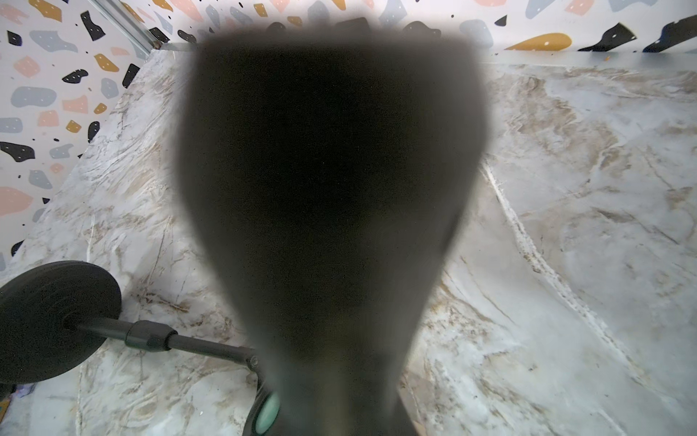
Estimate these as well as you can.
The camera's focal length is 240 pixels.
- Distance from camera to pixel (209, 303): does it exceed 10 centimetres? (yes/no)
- yes
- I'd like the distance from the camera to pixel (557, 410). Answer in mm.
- ~169 millimetres
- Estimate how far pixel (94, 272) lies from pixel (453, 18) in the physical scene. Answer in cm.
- ~51 centimetres
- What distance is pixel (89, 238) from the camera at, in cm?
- ~39 centimetres
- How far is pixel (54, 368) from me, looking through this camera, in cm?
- ~26 centimetres
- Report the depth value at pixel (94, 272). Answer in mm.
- ~286 millimetres
